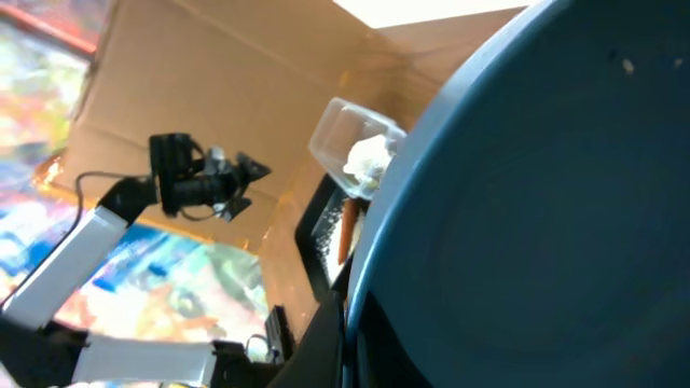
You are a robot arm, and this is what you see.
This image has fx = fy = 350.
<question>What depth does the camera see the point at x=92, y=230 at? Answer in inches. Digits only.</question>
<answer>20.3</answer>
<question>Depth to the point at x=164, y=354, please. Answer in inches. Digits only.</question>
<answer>22.0</answer>
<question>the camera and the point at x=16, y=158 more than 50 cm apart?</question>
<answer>yes</answer>
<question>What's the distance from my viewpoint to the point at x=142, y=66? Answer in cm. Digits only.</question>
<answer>90.9</answer>
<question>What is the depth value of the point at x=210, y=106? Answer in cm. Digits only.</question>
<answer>99.1</answer>
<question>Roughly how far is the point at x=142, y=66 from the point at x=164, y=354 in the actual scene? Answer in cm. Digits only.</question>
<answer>72.6</answer>
